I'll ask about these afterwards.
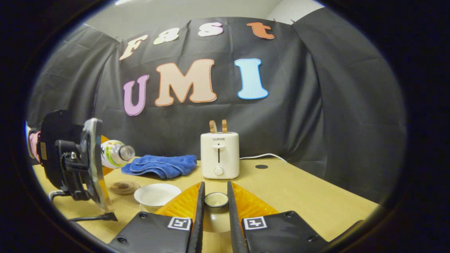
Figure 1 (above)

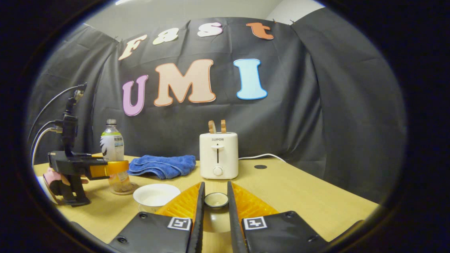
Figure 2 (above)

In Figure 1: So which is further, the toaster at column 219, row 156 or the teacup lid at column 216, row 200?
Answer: The toaster
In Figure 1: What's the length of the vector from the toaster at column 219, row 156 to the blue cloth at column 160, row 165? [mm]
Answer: 220 mm
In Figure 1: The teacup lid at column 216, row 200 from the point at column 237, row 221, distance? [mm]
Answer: 56 mm
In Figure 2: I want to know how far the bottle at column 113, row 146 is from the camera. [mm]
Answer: 221 mm
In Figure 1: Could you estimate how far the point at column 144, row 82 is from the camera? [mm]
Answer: 773 mm
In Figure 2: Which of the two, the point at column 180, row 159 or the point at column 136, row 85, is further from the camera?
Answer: The point at column 136, row 85
